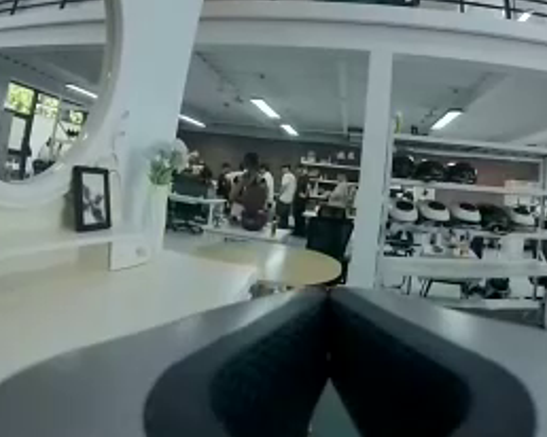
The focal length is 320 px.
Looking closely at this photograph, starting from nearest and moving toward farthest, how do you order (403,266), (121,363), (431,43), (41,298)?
(121,363) → (41,298) → (431,43) → (403,266)

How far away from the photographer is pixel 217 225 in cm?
374.5

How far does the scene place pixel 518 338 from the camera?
0.067 metres

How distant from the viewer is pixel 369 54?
8.975ft

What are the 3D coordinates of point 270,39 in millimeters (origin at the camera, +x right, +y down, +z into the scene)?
(-74, -1829, 2952)

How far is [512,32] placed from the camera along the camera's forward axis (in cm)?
227.6

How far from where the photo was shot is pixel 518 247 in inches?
145.00

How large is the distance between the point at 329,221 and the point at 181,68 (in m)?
2.761

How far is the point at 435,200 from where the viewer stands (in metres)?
3.042

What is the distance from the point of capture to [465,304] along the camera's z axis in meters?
3.530

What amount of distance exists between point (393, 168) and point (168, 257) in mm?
2536

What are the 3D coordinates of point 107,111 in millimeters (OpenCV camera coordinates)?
(-456, -265, 795)

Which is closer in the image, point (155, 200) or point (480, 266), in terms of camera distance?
point (155, 200)

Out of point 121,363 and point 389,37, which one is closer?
point 121,363

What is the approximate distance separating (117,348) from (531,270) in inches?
174.74

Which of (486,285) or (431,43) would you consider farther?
(486,285)

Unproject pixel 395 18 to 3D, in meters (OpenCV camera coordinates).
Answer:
(1.188, -1.940, 2.563)

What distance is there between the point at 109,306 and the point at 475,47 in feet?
11.323

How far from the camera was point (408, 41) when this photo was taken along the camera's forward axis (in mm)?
2608

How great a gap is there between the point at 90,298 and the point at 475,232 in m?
3.057

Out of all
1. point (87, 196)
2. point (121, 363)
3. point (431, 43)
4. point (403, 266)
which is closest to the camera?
point (121, 363)

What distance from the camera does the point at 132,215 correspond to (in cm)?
105.9

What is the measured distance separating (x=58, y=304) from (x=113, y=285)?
0.162 meters
